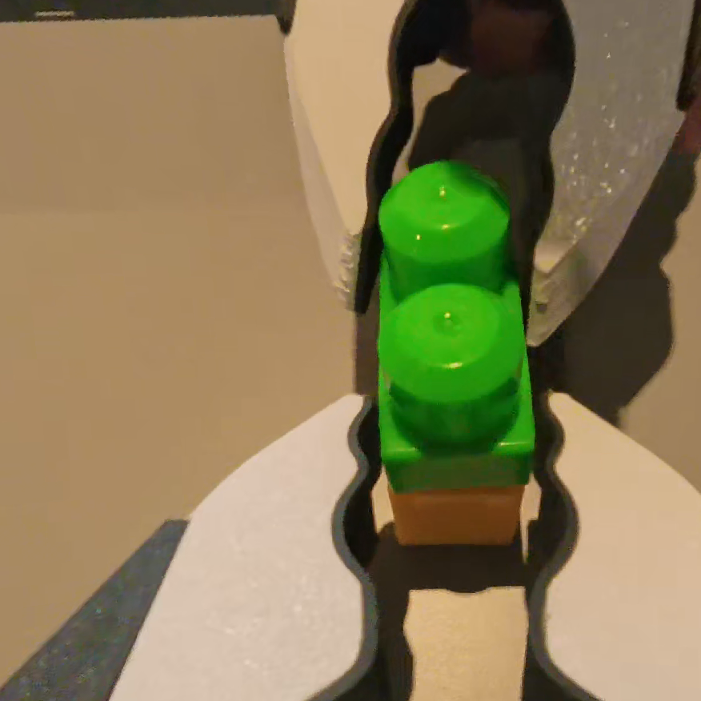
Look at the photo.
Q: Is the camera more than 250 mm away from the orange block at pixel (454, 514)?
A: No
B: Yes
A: A
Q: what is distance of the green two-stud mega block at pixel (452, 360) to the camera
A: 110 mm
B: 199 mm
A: A
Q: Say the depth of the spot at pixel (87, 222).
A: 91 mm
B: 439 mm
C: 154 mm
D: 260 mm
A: D
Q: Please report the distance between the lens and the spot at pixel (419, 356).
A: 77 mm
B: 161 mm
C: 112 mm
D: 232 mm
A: C
